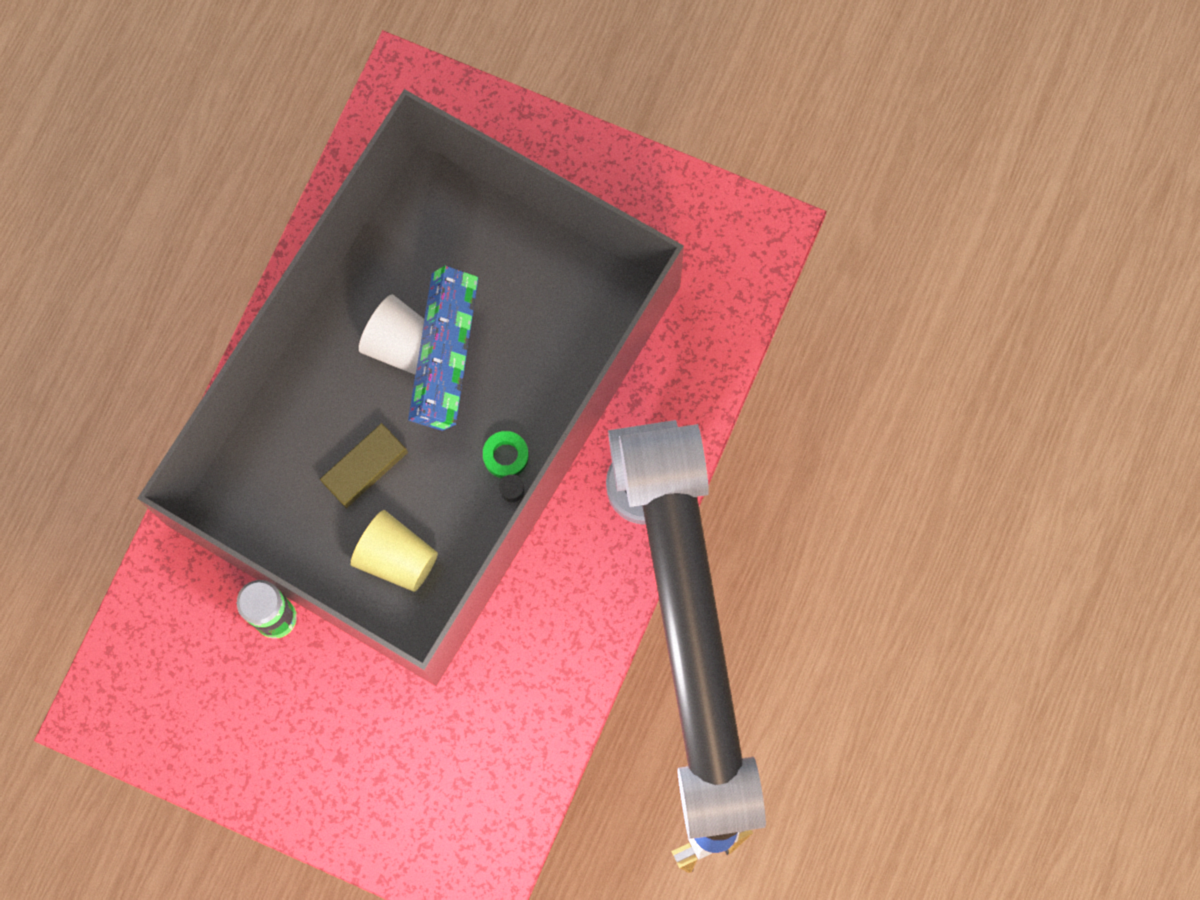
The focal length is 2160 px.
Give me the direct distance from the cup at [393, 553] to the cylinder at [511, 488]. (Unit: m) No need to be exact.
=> 0.2 m.
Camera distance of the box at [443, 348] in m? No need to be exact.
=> 2.7 m.
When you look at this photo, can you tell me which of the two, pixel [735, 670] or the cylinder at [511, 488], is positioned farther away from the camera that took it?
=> Pixel [735, 670].
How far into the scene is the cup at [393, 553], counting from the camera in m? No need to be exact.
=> 2.6 m.
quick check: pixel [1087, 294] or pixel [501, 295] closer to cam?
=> Pixel [501, 295].
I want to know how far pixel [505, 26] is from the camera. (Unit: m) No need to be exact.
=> 3.5 m.
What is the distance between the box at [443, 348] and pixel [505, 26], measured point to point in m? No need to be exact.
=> 1.0 m.
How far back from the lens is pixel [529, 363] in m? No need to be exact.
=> 2.8 m.
